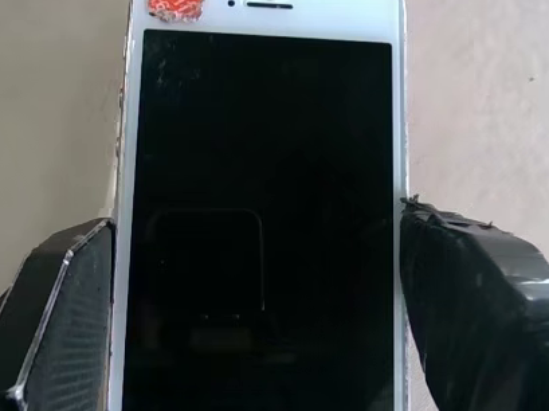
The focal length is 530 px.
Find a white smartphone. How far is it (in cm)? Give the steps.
Position in the image: (259, 371)
Edges: (117, 233), (397, 233)
Size in pixels = 397 − 117 = 280 px
Real size ≈ 5.3 cm
Depth = focal length × real size ÷ size in pixels = 530 × 5.3 ÷ 280 = 10.0 cm
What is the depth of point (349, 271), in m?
0.10
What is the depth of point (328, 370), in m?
0.10
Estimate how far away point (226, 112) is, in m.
0.10
